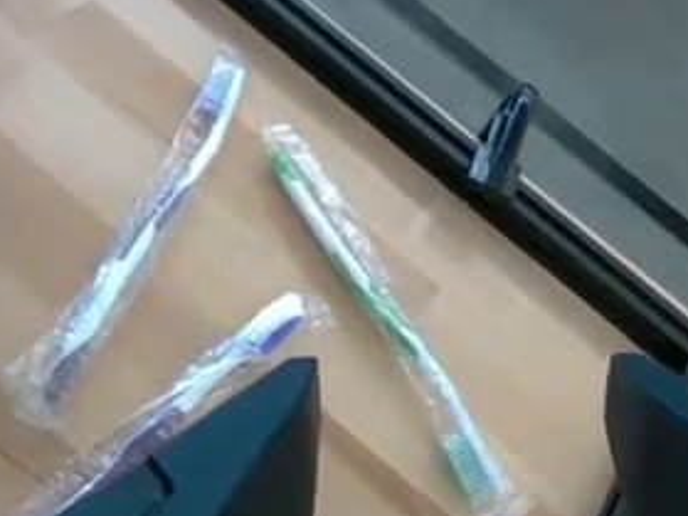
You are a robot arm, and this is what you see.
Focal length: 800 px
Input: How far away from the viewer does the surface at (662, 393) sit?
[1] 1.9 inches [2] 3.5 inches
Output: [2] 3.5 inches
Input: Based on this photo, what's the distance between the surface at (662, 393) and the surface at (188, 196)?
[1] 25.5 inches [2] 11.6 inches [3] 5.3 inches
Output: [2] 11.6 inches
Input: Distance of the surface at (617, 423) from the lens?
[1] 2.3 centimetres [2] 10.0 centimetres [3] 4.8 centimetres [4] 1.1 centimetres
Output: [2] 10.0 centimetres
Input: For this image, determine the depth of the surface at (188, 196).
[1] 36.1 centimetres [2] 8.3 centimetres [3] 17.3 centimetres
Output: [1] 36.1 centimetres
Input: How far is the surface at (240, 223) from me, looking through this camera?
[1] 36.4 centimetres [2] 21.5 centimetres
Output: [1] 36.4 centimetres
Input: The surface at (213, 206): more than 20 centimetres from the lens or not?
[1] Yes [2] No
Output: [1] Yes
